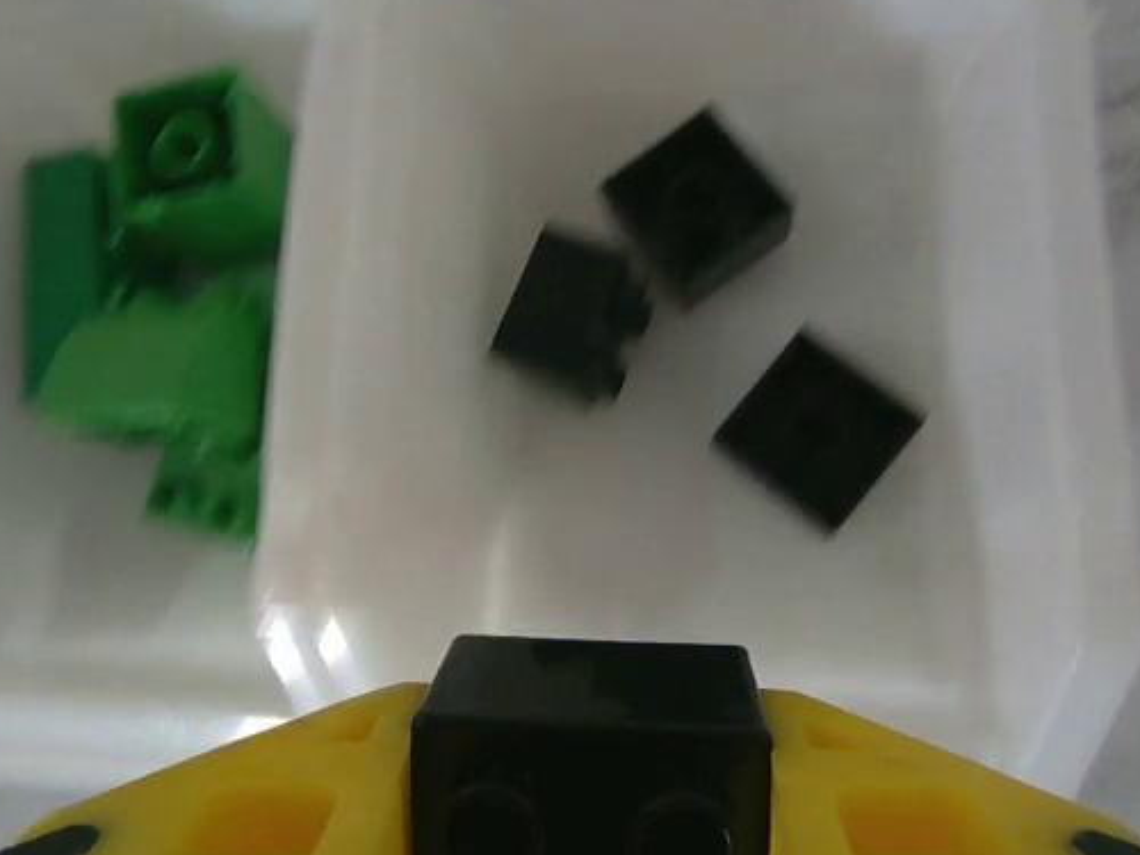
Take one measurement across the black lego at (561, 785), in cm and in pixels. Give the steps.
Real size ≈ 3.0 cm
Edges: (411, 785), (769, 785)
Size in the image = 769 - 411 = 358 px
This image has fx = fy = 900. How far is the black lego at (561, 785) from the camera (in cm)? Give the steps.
Distance = focal length × real size / size in the image = 900 × 3.0 / 358 = 7.5 cm
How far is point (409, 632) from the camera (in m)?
0.158
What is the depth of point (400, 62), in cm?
15.6
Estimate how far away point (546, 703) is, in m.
0.078
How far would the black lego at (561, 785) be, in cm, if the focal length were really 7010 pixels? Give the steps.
Distance = focal length × real size / size in the image = 7010 × 3.0 / 358 = 58.7 cm
